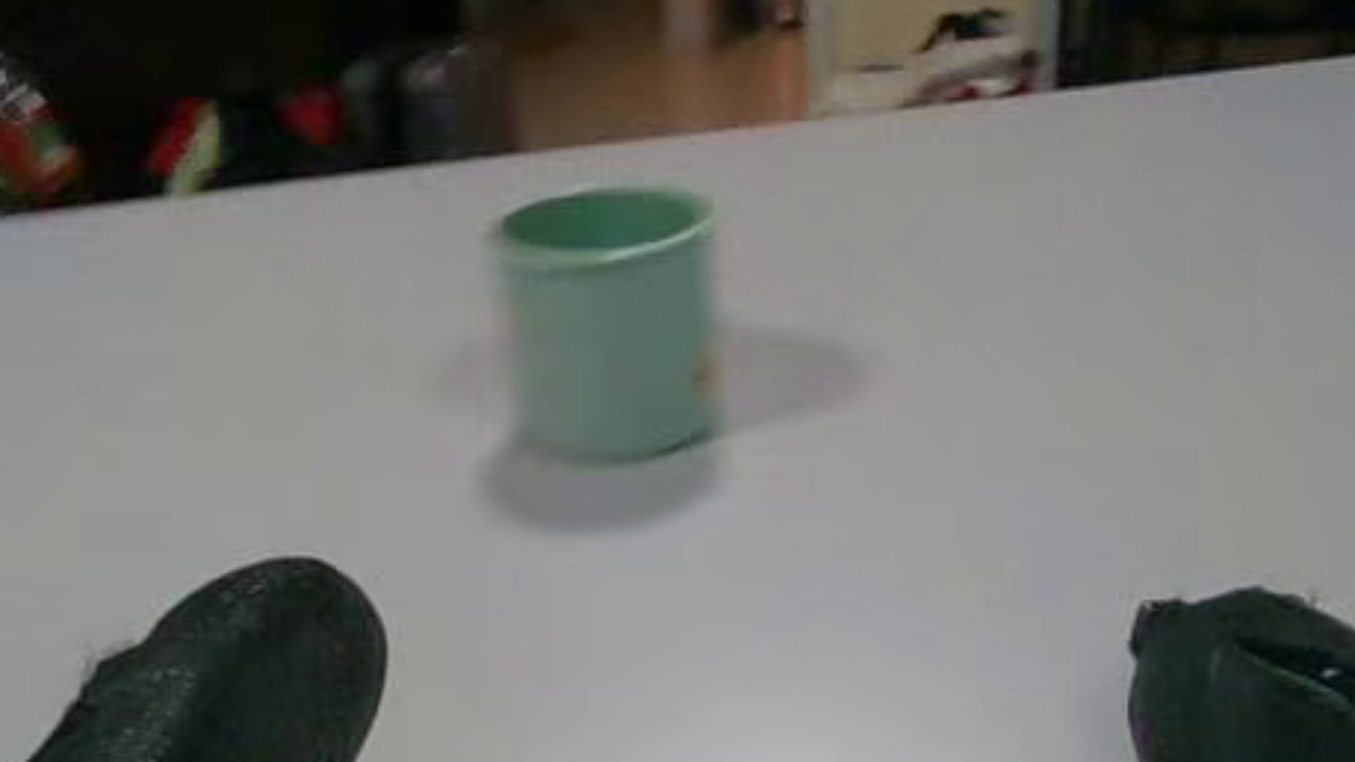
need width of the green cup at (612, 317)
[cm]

Roughly 6.6cm.

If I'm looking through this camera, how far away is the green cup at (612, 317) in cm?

The green cup at (612, 317) sits about 36.4cm away.

